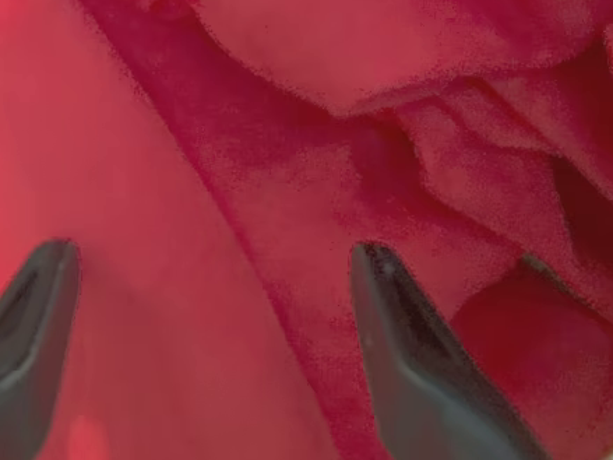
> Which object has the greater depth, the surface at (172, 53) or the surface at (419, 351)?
the surface at (172, 53)
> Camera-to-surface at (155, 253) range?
4.2 inches
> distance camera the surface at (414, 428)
3.4 inches
